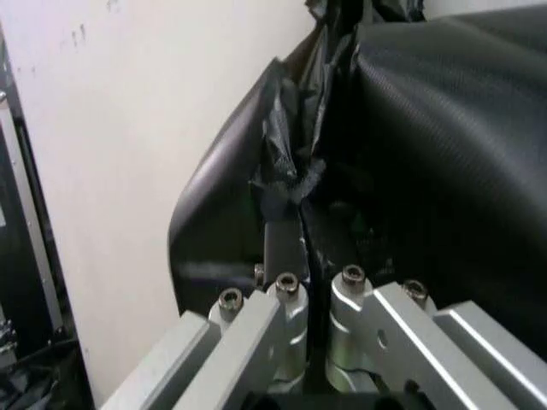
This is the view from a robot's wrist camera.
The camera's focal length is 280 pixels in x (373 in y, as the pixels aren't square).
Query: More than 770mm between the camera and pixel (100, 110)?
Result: No
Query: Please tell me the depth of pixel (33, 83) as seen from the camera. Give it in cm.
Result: 55.5cm
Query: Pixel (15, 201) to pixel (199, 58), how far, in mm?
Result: 984mm
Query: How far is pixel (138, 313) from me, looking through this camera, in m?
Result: 0.494m
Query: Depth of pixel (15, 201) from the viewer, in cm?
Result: 91.2cm
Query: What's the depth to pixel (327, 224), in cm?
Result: 11.9cm
